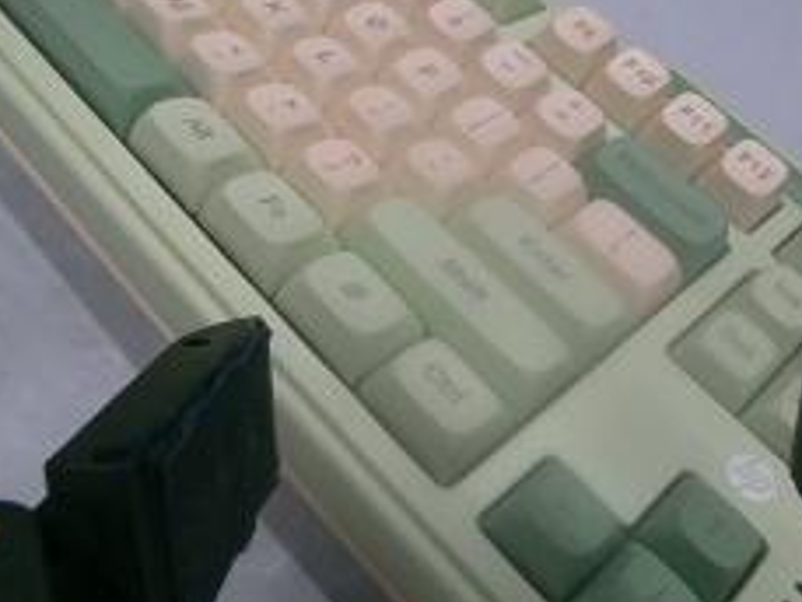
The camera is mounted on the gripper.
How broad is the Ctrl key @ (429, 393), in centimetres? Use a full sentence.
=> A gripper closing on the Ctrl key @ (429, 393) needs an opening of about 2.3 cm.
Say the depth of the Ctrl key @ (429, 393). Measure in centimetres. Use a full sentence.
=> The camera sees the Ctrl key @ (429, 393) at a depth of 12.8 cm.
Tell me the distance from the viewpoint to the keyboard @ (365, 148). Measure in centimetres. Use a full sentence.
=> The range from the camera to the keyboard @ (365, 148) is 16.1 cm.
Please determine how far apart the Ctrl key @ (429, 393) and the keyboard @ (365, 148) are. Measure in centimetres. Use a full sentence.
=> The distance of the Ctrl key @ (429, 393) from the keyboard @ (365, 148) is about 6.2 cm.
